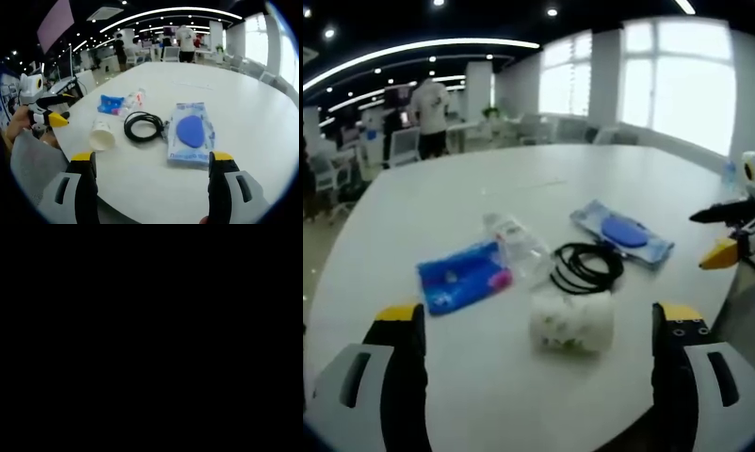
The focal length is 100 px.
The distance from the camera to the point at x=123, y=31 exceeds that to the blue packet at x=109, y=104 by 349.3 centimetres.
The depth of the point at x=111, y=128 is 30.1 centimetres.
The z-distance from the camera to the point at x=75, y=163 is 6.4 centimetres.
